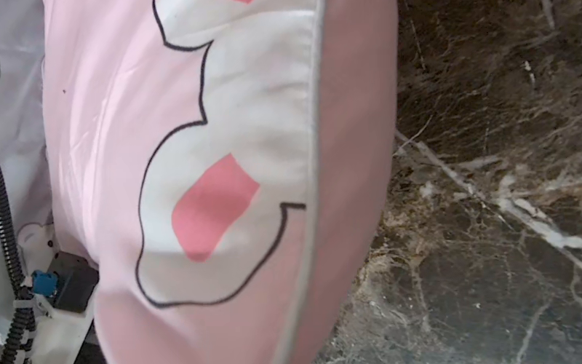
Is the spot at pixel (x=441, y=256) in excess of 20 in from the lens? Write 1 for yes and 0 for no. 0
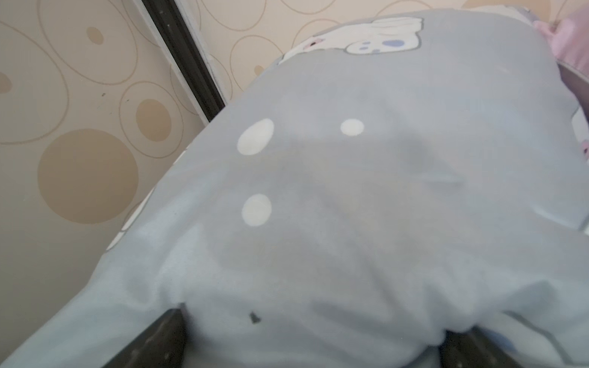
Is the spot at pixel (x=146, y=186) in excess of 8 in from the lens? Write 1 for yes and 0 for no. 1
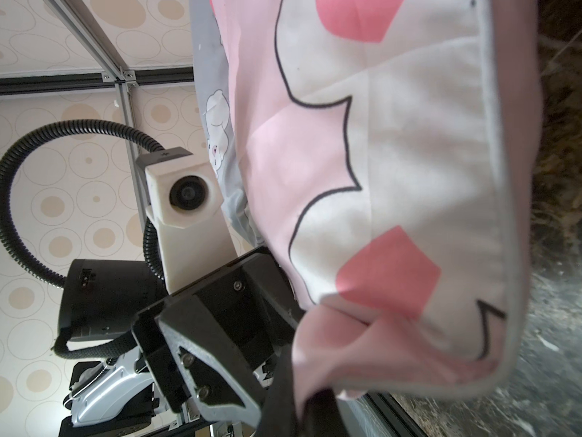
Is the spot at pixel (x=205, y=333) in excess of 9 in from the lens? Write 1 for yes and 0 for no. 0
